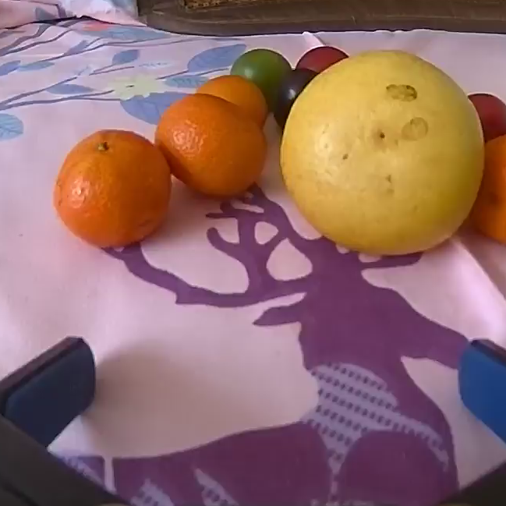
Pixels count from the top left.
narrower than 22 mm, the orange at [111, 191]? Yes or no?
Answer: no
